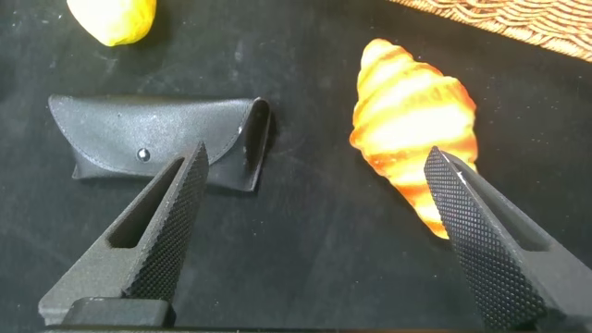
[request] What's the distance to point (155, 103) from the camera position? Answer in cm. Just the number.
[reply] 23
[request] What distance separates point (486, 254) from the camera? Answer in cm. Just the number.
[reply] 8
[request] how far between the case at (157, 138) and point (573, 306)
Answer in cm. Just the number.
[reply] 24
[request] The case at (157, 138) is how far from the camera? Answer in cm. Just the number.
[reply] 23
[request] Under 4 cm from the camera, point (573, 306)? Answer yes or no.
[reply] no
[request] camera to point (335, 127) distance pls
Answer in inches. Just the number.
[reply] 9
